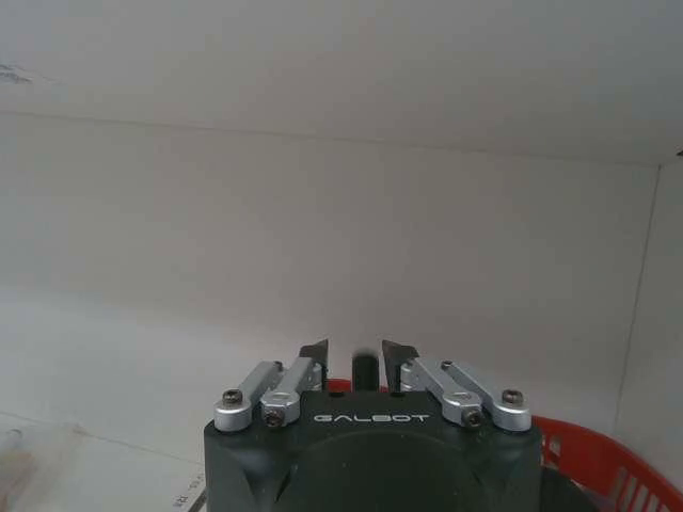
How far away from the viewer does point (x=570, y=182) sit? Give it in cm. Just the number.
29.7
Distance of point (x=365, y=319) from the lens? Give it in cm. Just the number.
33.0
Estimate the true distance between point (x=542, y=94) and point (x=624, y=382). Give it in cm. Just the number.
21.8
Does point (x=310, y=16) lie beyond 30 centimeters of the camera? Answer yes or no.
No
